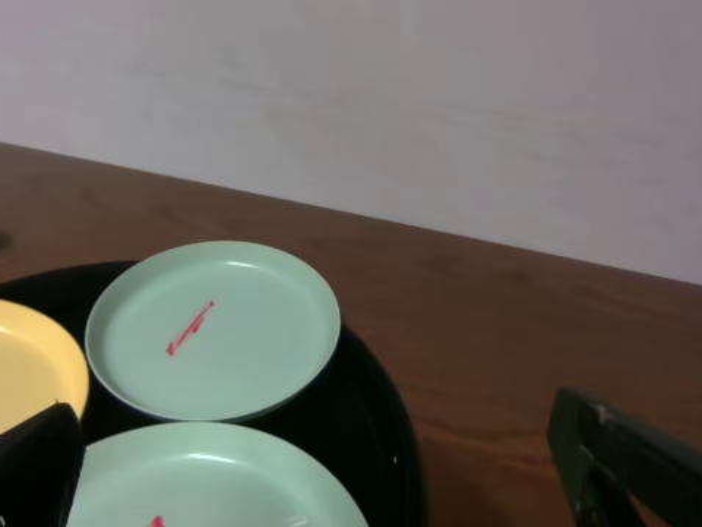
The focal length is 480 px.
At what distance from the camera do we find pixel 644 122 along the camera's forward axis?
21.32 inches

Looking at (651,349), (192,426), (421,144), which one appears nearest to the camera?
(192,426)

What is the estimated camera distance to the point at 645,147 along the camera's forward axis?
0.552 m

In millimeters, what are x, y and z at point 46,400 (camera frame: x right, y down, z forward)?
(-191, 86, 278)

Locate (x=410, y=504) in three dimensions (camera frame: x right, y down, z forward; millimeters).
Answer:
(32, 135, 271)

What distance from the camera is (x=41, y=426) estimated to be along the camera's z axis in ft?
0.255

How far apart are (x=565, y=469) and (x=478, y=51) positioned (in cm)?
51.8

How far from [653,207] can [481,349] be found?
12.33 inches

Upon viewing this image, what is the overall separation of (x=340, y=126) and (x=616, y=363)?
38.0 centimetres

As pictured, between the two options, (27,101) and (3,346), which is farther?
(27,101)

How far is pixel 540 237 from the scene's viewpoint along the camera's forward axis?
2.029 feet

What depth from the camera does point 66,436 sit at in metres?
0.085

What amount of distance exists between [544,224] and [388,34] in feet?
0.968

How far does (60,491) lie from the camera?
8.3 cm

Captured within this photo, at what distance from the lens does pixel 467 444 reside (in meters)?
0.327

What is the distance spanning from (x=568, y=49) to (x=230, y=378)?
1.564ft

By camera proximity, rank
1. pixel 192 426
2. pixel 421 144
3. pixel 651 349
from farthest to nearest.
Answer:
pixel 421 144, pixel 651 349, pixel 192 426

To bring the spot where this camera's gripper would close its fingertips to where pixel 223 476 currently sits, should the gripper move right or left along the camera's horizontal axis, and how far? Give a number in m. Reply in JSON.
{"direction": "left", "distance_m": 0.062}

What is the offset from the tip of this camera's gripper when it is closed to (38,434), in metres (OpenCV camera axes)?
(-0.044, -0.005, -0.018)

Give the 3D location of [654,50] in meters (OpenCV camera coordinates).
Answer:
(0.305, -0.216, 0.510)

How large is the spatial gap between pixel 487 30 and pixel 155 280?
42.6 centimetres

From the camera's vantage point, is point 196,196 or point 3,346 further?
point 196,196

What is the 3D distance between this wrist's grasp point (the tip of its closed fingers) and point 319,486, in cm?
17.9

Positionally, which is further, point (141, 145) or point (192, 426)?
point (141, 145)

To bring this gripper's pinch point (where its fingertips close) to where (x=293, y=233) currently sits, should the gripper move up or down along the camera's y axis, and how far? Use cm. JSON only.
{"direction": "up", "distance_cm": 7.0}

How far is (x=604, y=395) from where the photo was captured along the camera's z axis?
15.65 inches

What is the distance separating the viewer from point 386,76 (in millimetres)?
547
